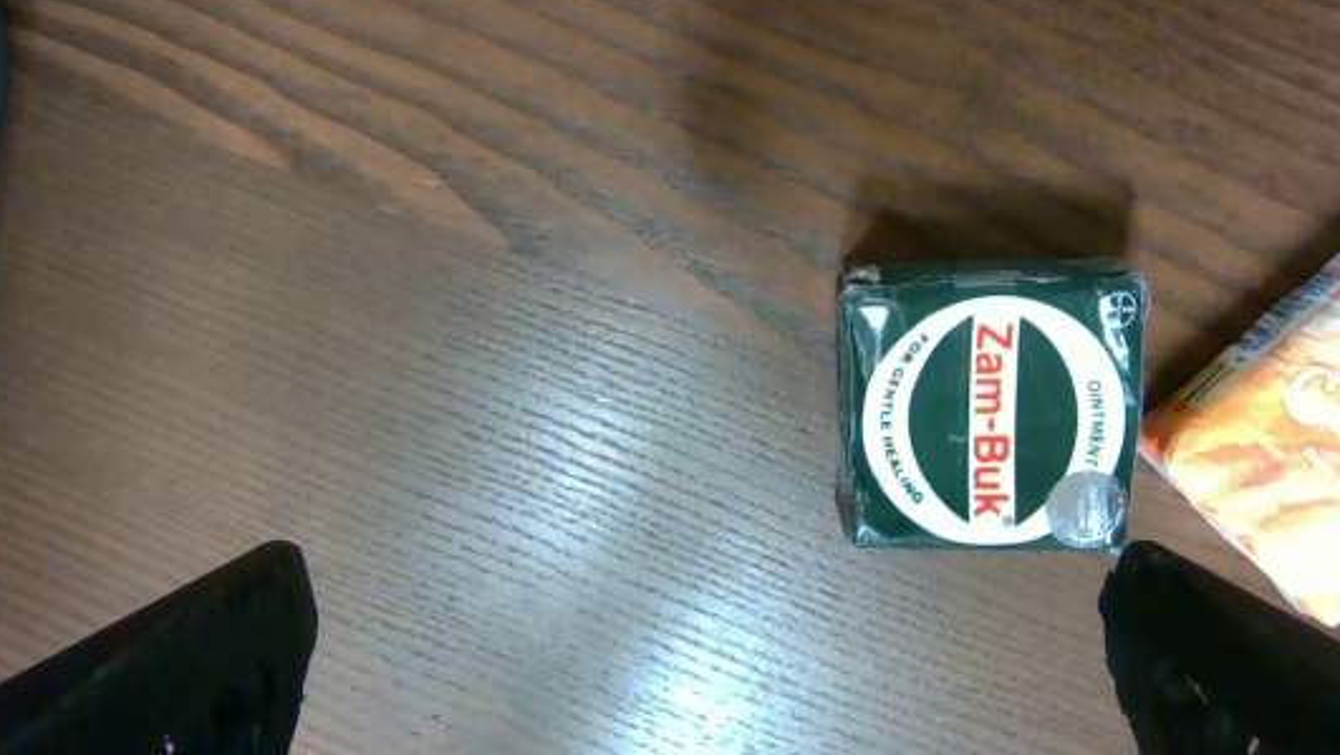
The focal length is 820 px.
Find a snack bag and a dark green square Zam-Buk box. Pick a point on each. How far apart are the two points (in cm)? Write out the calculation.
Snack bag: at (1326, 440), depth ≈ 16.6 cm
Dark green square Zam-Buk box: at (993, 347), depth ≈ 17.2 cm
Difference across the image ≈ 7.0 cm
Depth difference = 17.2 − 16.6 = 0.6 cm
Total distance = √(difference across the image² + depth difference²) = √(7.0² + 0.6²) = 7.0 cm
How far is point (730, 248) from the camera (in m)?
0.200
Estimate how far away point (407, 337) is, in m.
0.214
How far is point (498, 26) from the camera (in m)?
0.196
